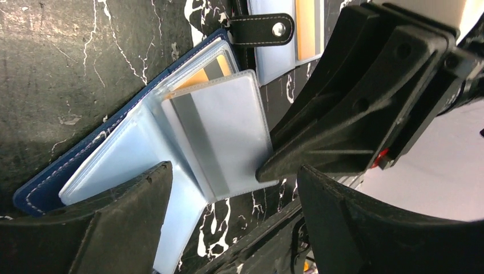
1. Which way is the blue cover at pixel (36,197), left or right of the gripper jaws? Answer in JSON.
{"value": "left"}
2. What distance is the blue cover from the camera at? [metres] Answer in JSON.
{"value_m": 0.110}
